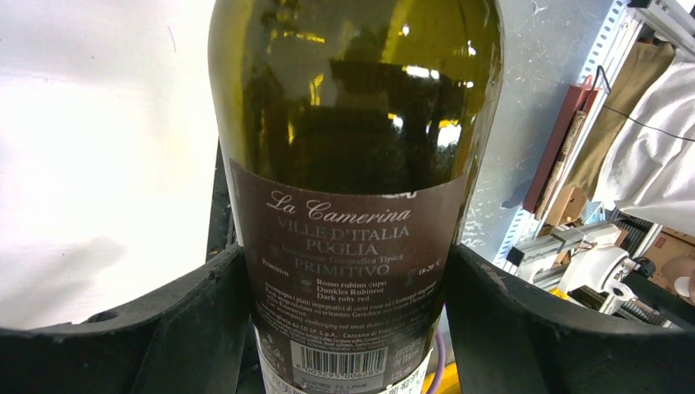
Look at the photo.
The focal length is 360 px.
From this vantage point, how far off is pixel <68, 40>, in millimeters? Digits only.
203

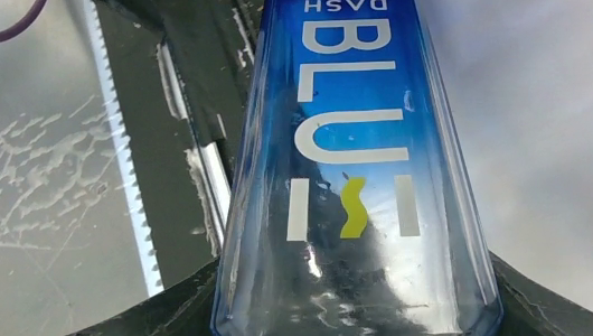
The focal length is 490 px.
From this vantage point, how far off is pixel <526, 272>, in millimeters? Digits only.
225

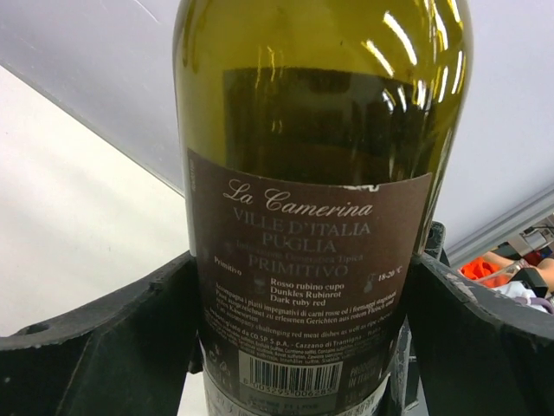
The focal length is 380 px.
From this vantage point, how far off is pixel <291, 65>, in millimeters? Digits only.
69

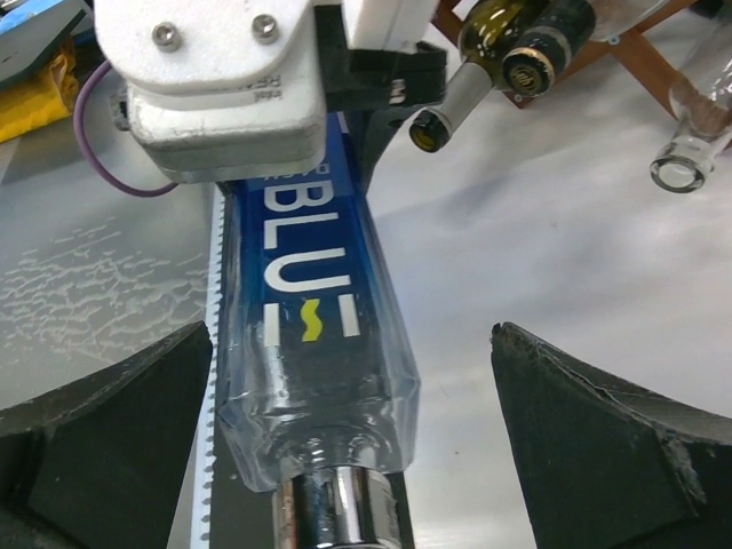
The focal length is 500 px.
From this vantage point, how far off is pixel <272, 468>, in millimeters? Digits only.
138

